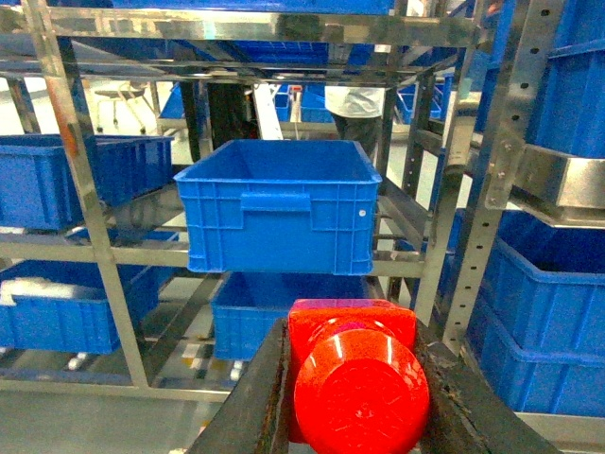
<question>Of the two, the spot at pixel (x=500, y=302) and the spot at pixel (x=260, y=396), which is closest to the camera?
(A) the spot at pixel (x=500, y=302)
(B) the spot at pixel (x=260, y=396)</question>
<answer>(B) the spot at pixel (x=260, y=396)</answer>
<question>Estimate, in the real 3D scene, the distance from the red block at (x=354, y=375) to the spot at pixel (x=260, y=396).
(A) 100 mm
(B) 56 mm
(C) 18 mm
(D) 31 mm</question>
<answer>(C) 18 mm</answer>
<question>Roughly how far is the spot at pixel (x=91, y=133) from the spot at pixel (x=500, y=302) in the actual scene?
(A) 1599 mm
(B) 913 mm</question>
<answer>(B) 913 mm</answer>
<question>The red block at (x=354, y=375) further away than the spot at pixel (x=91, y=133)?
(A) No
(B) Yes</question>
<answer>(A) No</answer>
